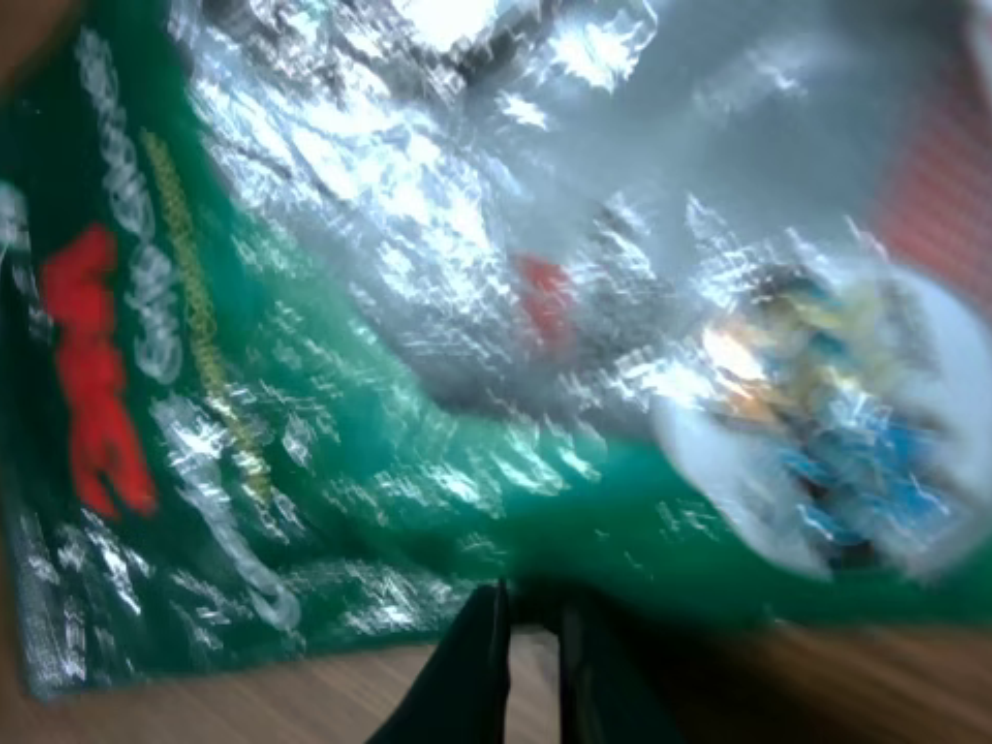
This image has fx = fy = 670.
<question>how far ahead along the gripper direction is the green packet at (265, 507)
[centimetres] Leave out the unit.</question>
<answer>2.6</answer>
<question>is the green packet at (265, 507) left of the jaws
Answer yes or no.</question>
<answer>yes</answer>
